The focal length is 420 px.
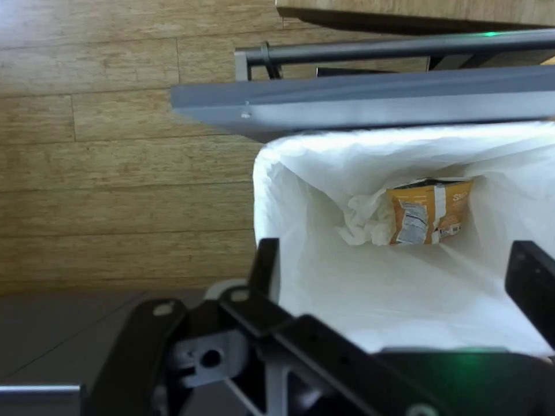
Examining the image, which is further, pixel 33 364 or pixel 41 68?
pixel 41 68

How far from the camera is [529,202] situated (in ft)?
1.834

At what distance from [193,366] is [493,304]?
0.604m

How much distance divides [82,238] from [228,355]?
1.430 metres

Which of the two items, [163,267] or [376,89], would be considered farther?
[163,267]

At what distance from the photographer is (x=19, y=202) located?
1.440 m

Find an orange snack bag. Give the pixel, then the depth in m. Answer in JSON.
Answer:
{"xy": [430, 211], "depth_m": 0.769}

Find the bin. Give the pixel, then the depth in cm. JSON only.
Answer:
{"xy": [430, 132], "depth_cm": 47.5}

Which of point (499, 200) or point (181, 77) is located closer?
point (499, 200)

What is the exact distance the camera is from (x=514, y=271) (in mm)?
147

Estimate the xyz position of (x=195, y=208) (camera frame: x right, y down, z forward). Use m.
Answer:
(-0.252, 0.003, 1.337)

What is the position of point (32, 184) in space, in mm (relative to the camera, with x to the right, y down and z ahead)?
(-777, -77, 1427)

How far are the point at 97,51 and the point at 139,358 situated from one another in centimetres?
145.8

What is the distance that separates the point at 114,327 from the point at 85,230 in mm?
502

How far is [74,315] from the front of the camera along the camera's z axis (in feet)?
3.729

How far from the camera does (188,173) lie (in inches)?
52.51

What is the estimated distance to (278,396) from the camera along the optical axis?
9.9 centimetres

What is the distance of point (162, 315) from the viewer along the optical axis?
0.107 metres

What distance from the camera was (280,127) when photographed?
0.459 metres
